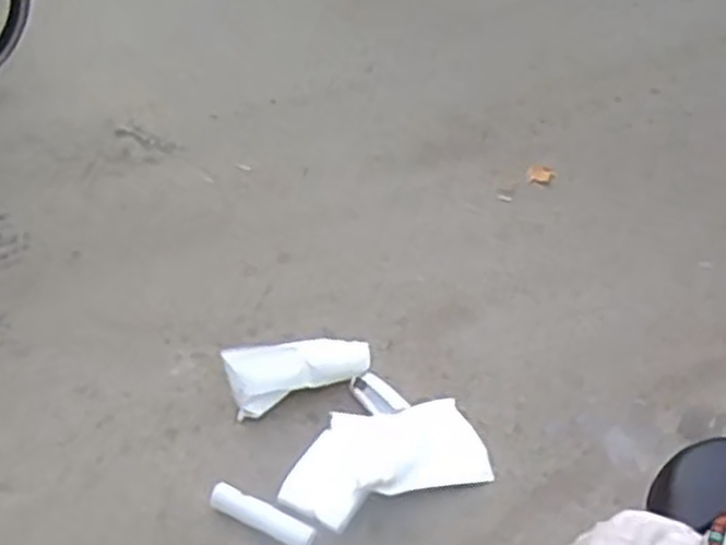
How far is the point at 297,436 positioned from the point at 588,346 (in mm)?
712

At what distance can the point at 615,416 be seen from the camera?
1809 mm

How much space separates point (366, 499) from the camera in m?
1.598

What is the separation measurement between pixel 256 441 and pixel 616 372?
812 millimetres

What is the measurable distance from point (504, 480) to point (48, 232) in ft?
4.143

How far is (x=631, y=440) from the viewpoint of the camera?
1.746 meters

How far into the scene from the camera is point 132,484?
167.5 centimetres

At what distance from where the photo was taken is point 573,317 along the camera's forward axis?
202.7cm

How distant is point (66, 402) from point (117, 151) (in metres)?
0.867

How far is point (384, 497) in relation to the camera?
160.4 cm

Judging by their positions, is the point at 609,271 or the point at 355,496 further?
the point at 609,271

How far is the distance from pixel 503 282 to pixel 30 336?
3.626 ft

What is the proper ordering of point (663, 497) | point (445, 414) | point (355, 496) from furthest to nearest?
point (445, 414) → point (355, 496) → point (663, 497)

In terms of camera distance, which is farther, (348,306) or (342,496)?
(348,306)

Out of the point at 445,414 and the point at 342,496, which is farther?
the point at 445,414

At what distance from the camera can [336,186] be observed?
231.7cm

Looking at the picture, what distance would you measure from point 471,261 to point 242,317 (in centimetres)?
59.4

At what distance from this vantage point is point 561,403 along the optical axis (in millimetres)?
1831

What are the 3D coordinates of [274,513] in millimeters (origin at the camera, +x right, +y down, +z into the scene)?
(-162, 443, 1590)

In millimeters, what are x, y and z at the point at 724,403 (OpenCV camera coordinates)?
(787, 285, 1846)

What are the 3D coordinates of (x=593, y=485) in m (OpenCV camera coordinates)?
(0.454, 0.419, 1.680)

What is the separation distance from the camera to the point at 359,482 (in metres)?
1.613

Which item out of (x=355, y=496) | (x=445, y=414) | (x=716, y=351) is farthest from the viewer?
(x=716, y=351)
